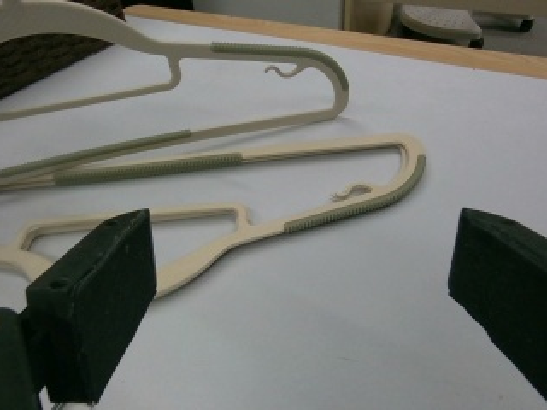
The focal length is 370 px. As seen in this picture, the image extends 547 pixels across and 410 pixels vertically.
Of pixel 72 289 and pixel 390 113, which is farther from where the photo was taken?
pixel 390 113

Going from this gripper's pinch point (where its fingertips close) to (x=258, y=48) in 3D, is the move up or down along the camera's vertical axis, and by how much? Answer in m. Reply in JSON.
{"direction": "up", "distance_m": 0.128}

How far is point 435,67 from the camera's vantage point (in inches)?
14.70

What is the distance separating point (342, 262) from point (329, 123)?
14.5 cm

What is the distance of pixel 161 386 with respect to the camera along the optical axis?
177mm

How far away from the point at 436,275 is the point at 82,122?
33.5 centimetres

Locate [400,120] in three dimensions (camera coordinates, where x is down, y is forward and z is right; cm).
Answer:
(-7.2, 31.4, 10.7)

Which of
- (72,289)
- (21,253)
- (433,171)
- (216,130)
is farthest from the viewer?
(216,130)

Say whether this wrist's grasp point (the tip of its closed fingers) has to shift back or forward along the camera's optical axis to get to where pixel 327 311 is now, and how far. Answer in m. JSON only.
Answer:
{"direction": "forward", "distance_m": 0.085}

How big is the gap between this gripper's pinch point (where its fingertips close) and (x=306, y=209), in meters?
0.140

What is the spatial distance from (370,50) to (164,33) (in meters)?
0.277

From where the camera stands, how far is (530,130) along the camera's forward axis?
11.46 inches

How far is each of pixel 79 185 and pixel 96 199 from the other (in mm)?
26

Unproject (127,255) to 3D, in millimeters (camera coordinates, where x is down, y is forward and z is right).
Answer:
(11, 82, -33)

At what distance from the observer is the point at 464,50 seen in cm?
42.8

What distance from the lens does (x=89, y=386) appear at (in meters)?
0.067

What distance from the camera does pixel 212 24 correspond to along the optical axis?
54.6cm

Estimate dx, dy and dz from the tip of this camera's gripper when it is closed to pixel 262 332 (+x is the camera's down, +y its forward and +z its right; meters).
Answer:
(0.058, 0.080, -0.013)

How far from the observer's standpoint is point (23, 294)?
8.66 inches

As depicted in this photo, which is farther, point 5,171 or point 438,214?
point 5,171

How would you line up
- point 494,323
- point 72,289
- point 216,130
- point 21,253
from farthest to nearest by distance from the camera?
point 216,130, point 21,253, point 494,323, point 72,289

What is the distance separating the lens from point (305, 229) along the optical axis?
239mm

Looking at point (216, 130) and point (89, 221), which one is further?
point (216, 130)

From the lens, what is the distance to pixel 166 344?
0.192 m

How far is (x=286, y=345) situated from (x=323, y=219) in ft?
0.279

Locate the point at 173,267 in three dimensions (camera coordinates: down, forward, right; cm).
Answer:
(3.7, 22.0, -6.0)

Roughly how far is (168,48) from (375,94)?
0.620 ft
